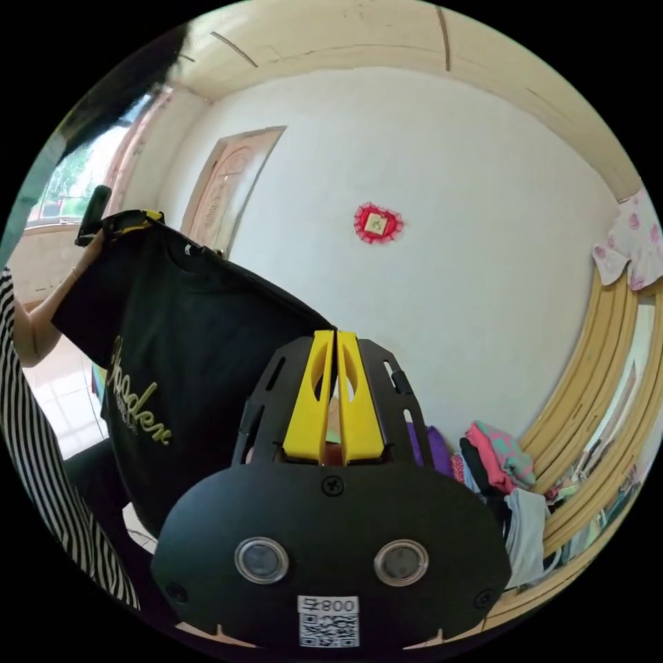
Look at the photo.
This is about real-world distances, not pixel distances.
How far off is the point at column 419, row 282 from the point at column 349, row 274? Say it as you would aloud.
thirty-seven centimetres
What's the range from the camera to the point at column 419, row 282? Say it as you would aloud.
ninety centimetres
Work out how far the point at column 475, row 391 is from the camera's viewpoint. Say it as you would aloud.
eighty-eight centimetres
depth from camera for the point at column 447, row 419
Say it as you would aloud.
ninety-six centimetres
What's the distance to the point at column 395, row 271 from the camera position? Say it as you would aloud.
ninety-three centimetres
